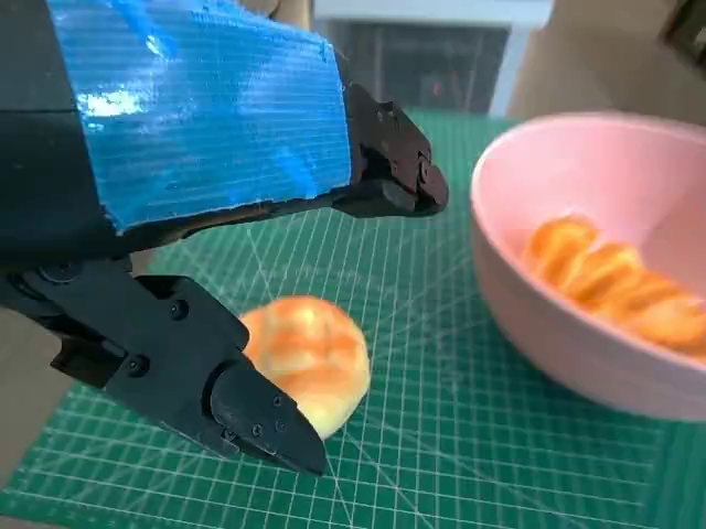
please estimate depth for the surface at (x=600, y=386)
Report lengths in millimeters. Its depth is about 175 millimeters.
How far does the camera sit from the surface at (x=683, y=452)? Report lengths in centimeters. That's 21.9 centimeters.
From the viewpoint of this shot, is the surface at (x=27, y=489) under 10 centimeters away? No
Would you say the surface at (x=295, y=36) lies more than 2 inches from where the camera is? Yes
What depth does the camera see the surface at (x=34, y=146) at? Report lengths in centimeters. It's about 5.0 centimeters away.
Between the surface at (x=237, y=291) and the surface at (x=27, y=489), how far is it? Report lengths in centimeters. About 14.5 centimeters.
